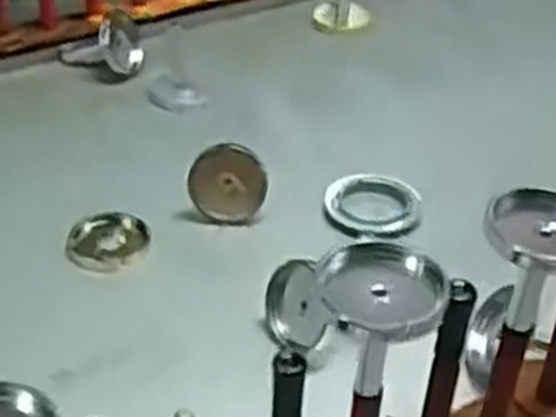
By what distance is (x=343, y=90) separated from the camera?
1031 millimetres

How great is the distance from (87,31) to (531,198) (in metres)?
0.660

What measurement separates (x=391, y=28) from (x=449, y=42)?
0.230ft

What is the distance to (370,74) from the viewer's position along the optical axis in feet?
3.470

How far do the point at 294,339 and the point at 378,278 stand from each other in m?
0.235

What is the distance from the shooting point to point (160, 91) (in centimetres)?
100.8

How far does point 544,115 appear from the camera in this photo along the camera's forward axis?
98.7cm

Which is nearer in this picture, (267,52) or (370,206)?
(370,206)

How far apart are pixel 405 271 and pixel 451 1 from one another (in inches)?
29.93

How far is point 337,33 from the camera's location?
3.696 feet

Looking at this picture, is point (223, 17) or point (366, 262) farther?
point (223, 17)

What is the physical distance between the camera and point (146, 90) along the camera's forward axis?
1.012 metres

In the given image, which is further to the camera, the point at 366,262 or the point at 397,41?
the point at 397,41

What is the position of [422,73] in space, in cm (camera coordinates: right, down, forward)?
(15.1, -14.1, 106.0)

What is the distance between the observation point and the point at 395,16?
116.2 centimetres

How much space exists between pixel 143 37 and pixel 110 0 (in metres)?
0.055

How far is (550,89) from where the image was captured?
102.0 cm

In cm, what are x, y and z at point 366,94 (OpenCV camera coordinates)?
(9.0, -11.5, 102.6)

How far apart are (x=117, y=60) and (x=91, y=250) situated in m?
0.295

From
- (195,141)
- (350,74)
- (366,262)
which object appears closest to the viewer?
(366,262)

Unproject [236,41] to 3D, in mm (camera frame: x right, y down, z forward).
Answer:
(-44, -178, 1081)

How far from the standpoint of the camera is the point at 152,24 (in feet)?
3.528

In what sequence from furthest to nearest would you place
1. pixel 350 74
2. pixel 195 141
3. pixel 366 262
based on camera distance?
1. pixel 350 74
2. pixel 195 141
3. pixel 366 262
